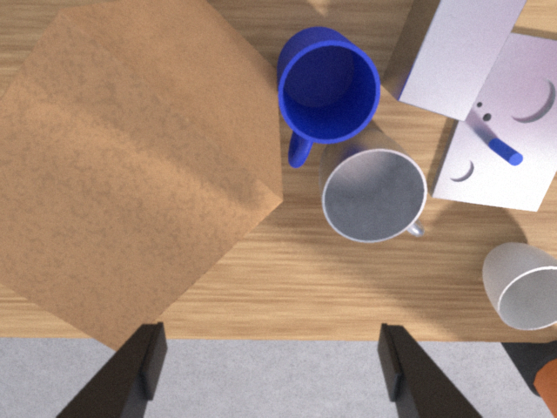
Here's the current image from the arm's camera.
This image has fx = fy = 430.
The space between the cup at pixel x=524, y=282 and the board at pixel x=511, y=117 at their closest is 0.04 metres.
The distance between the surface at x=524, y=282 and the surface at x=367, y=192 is 0.21 metres.
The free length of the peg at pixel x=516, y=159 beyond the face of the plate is 0.04 metres.
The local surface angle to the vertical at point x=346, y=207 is 6 degrees.
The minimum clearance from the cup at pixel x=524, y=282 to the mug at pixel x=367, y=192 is 0.10 metres.
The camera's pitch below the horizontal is 62 degrees.
